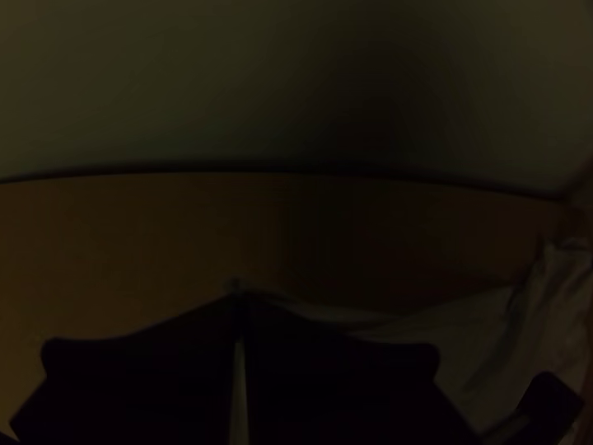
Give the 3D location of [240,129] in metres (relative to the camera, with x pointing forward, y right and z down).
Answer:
(0.226, -0.045, -0.078)

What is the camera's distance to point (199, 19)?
0.416 feet

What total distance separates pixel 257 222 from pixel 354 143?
12.4cm

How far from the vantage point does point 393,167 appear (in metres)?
0.302

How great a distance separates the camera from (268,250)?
217mm

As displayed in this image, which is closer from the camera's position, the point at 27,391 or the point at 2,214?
the point at 27,391

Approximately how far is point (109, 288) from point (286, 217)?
0.495 feet

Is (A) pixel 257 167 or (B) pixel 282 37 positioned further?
(A) pixel 257 167

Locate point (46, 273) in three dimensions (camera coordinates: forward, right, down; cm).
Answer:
(16.1, -19.8, 4.2)

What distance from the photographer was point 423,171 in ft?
1.029

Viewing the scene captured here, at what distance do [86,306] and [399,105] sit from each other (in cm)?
30.1

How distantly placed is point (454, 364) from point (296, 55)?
282mm

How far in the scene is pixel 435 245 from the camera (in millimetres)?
257

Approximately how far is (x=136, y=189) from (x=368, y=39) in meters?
0.217

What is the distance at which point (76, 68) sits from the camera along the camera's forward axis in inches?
4.95

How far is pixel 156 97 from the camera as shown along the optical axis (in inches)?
6.86

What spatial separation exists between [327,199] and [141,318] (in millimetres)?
180

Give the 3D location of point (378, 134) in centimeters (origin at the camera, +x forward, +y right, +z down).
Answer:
(25.8, 8.1, -8.3)

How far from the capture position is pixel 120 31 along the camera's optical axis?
11.6 centimetres

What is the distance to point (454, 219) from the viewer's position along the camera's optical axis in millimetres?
279

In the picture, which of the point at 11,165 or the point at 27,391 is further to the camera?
the point at 11,165
